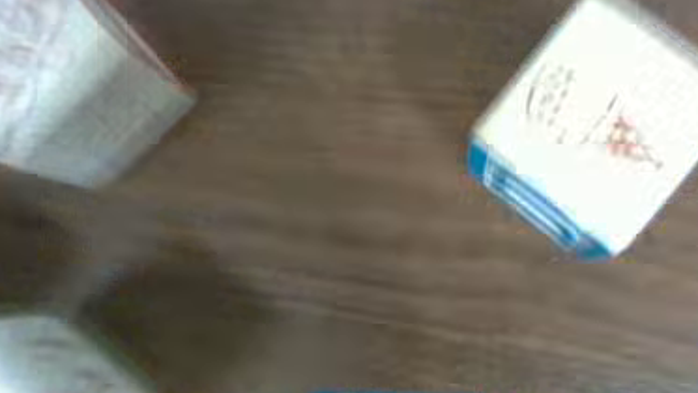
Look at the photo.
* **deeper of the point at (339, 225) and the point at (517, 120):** The point at (339, 225)
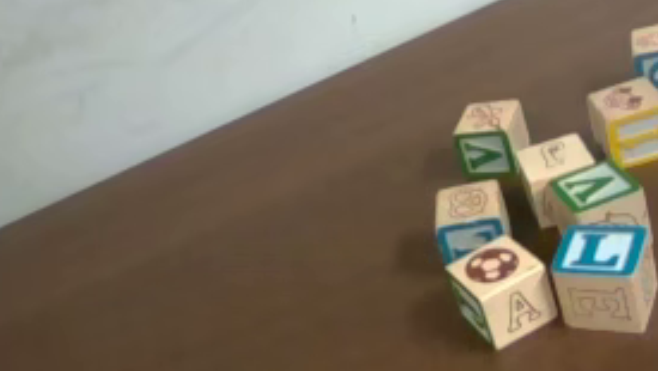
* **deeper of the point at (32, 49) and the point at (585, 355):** The point at (32, 49)
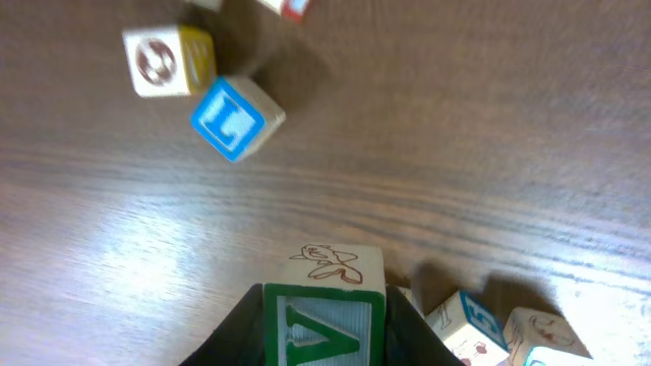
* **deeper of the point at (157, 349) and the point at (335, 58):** The point at (157, 349)
